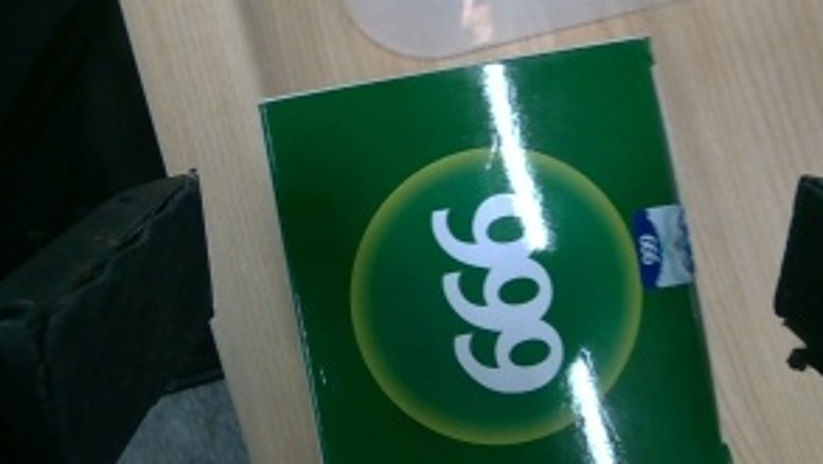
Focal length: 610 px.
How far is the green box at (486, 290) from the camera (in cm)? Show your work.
Real span ≈ 7.3 cm
Opposite edges: (302, 325), (689, 253)
Apparent span = √((689 - 302)² + (325 - 253)²) = 394 px
Depth = focal length · real span / apparent span = 610 · 7.3 / 394 = 11.3 cm
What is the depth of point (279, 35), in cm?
18.5
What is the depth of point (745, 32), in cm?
19.8
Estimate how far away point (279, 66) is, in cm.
18.5
